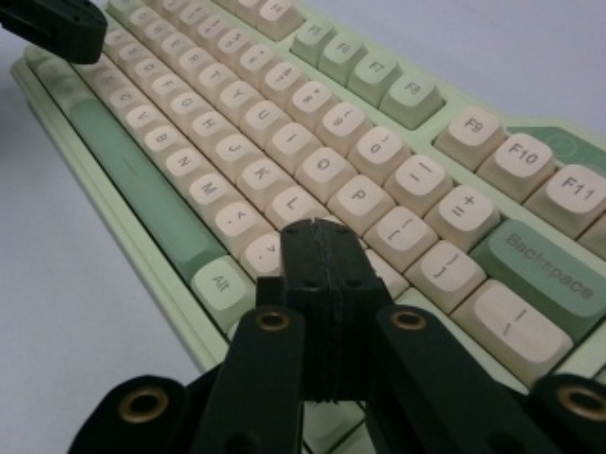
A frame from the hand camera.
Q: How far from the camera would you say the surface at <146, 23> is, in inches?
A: approximately 8.6 in
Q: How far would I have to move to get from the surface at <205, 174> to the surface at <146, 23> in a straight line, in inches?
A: approximately 4.7 in
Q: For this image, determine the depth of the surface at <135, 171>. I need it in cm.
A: approximately 16.4 cm
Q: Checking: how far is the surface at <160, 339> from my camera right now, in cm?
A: approximately 15.6 cm
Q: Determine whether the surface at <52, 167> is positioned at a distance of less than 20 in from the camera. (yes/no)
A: yes
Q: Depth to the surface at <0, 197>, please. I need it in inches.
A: approximately 8.0 in
